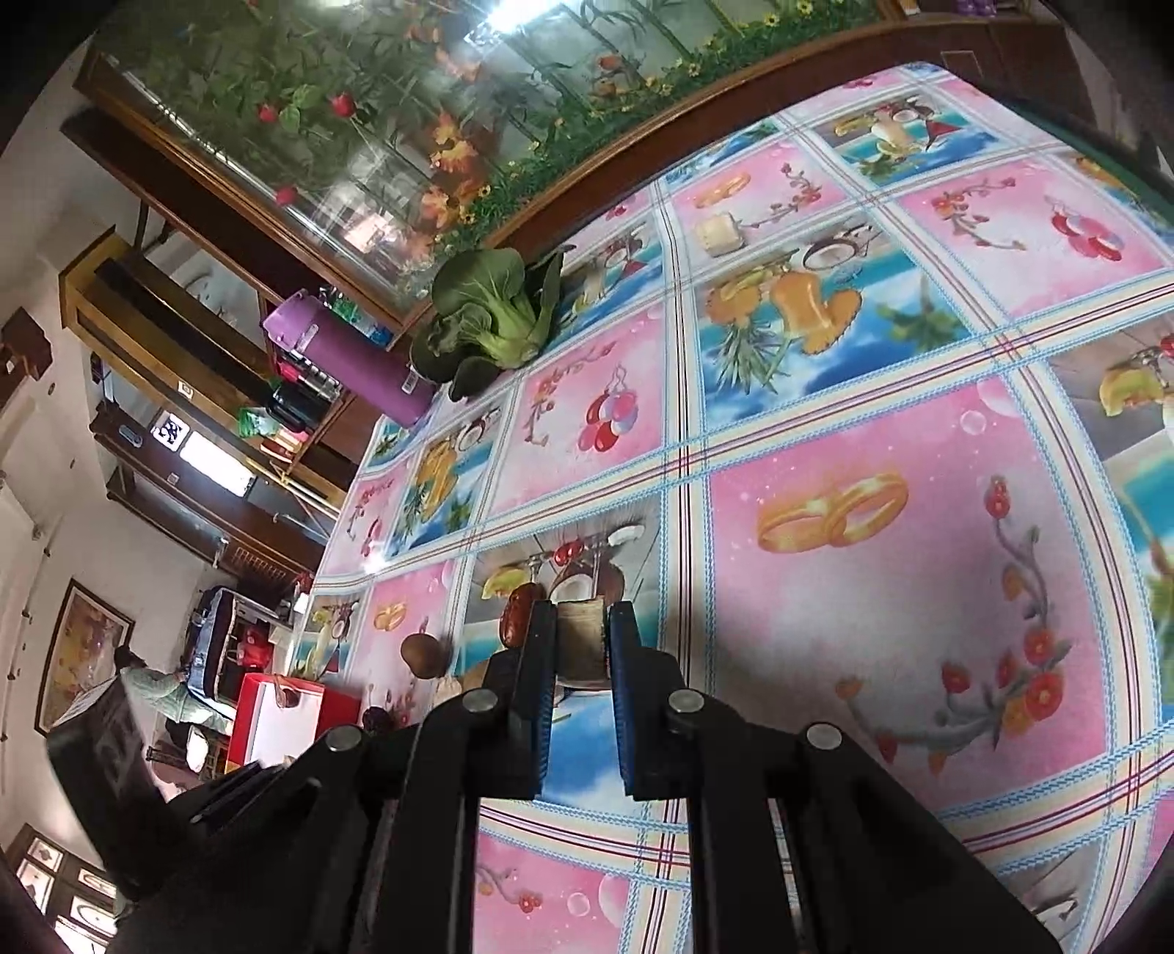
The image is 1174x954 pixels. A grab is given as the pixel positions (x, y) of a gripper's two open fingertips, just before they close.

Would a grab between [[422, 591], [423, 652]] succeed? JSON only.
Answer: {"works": false, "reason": "finger_hits_object"}

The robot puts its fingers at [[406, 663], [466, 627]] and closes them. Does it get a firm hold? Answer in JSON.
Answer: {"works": true}

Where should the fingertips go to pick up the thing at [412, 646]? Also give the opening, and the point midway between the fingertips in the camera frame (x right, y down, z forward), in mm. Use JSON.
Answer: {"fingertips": [[421, 699], [447, 621]], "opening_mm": 47, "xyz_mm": [-80, 89, 226]}

